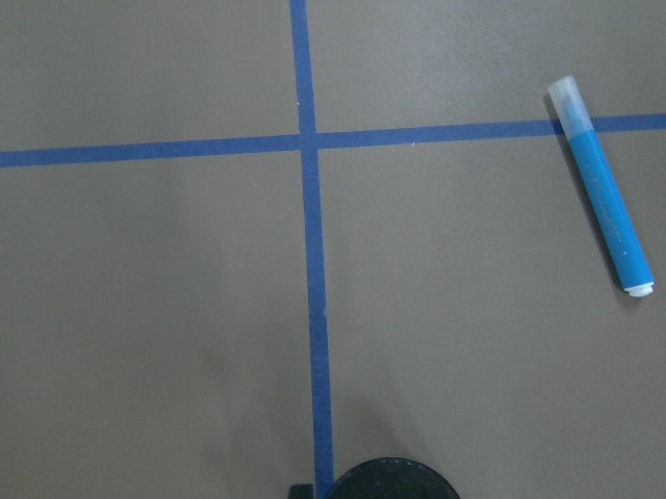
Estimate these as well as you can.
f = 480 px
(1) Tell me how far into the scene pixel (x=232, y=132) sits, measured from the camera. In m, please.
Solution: 0.293 metres
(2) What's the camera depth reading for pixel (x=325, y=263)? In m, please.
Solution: 0.278 metres
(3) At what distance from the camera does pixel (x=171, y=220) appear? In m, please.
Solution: 0.283 metres
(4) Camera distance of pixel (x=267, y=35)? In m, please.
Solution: 0.305 metres
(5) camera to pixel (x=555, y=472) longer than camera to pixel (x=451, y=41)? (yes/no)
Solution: No
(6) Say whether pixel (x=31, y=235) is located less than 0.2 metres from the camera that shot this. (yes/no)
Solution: No
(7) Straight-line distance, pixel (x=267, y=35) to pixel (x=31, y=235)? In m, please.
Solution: 0.187 metres
